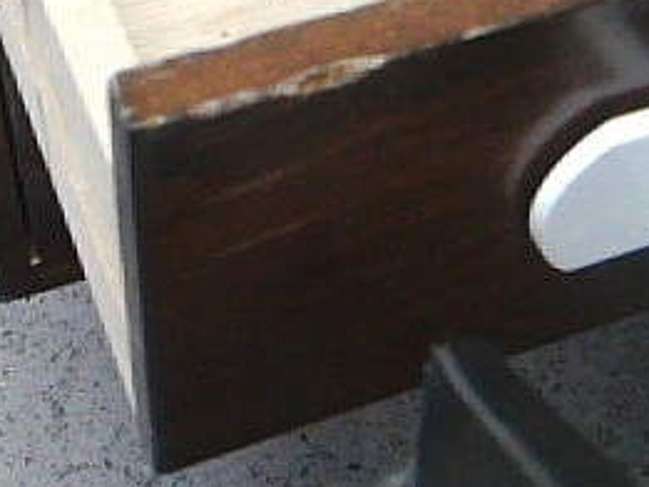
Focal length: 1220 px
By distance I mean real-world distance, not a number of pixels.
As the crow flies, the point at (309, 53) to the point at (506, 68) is 2.7 centimeters.
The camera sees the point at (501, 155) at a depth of 16.9 centimeters.
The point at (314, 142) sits 15.2 centimeters from the camera.
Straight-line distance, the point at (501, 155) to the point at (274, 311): 3.8 centimeters.
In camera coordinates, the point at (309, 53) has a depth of 14.5 centimeters.
